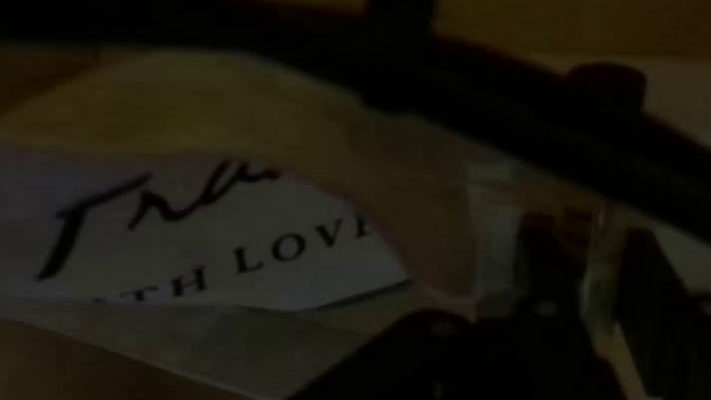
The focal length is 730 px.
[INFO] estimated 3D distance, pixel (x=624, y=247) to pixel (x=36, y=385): 32.1 cm
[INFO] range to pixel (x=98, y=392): 38.9 cm
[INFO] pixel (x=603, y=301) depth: 15.5 cm
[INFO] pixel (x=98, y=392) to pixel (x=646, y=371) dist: 31.7 cm
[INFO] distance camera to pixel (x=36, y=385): 38.2 cm
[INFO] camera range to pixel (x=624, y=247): 15.5 cm
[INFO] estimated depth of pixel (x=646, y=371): 14.0 cm
